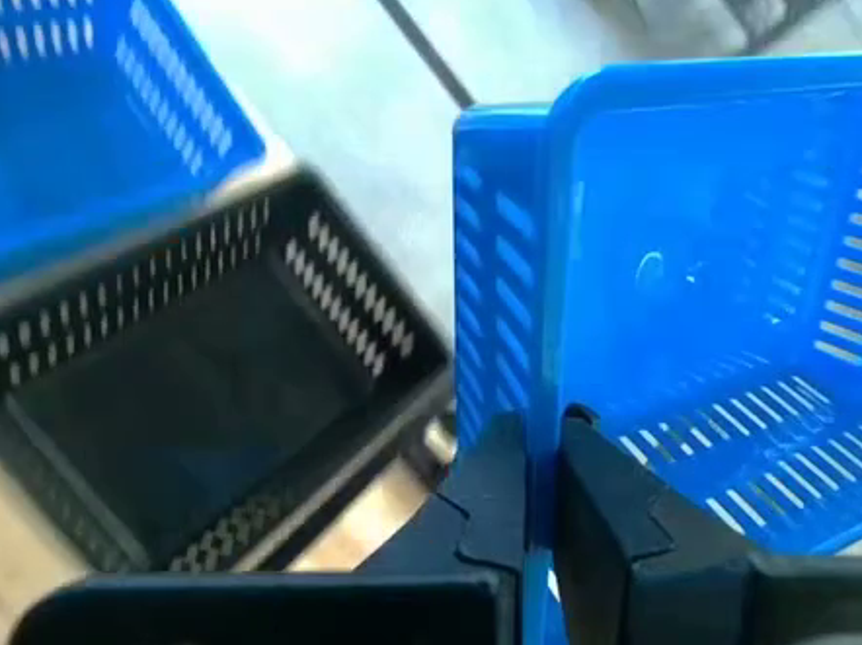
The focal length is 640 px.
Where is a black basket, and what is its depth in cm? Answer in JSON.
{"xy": [184, 390], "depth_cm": 27.5}
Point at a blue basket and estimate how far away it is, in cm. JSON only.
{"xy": [41, 123], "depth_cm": 27.8}
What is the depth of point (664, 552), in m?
0.061
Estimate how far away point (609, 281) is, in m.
0.167
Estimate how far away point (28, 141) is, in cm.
27.2
